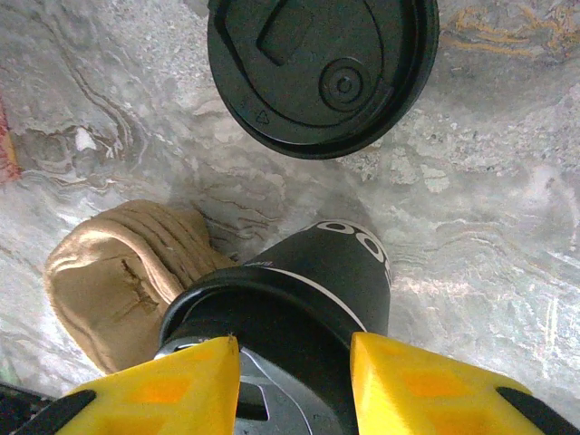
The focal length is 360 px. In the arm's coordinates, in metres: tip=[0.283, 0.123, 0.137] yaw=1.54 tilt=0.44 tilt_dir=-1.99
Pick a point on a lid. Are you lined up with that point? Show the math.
Lid: at (317, 76)
Going straight down, the gripper lands at: (312, 325)
Gap right in the image ≈ -0.013 m
Gap up in the image ≈ 0.074 m
Image right, in the arm's axes = (cos(yaw), sin(yaw)) = (cos(1.54), sin(1.54)) = (0.031, 1.000)
Image up, in the arm's axes = (-sin(yaw), cos(yaw)) = (-1.000, 0.031)
Move = gap right × image right + gap up × image up = -0.013 × (0.031, 1.000) + 0.074 × (-1.000, 0.031) = (-0.074, -0.011) m
Goal = tip + move = (0.283, 0.123) + (-0.074, -0.011) = (0.209, 0.112) m
Length of the move = √((-0.074)² + (-0.011)²) = 0.075 m
Lined up (within 0.02 m)? 0.075 ≥ 0.02, so no
